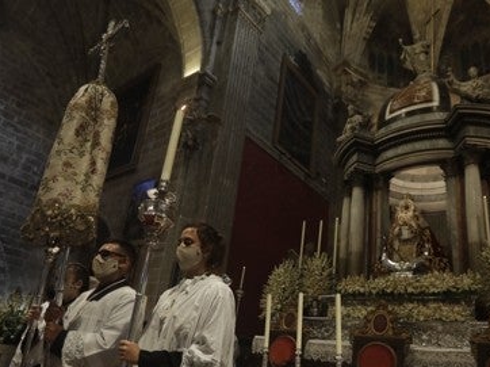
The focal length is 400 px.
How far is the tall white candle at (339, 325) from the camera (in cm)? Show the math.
Endpoints: (338, 293), (339, 356)
Actual span ≈ 37.5 cm
Span in the image = √((339 - 338)² + (356 - 293)²) = 63 px
Depth = focal length · actual span / span in the image = 400 · 37.5 / 63 = 238.1 cm
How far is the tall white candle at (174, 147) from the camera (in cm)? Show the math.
Endpoints: (182, 105), (164, 181)
Actual span ≈ 32.8 cm
Span in the image = √((182 - 164)² + (181 - 105)²) = 78 px
Depth = focal length · actual span / span in the image = 400 · 32.8 / 78 = 168.2 cm
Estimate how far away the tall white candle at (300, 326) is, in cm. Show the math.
Endpoints: (301, 292), (299, 353)
Actual span ≈ 38.1 cm
Span in the image = √((301 - 299)² + (353 - 292)²) = 61 px
Depth = focal length · actual span / span in the image = 400 · 38.1 / 61 = 249.8 cm
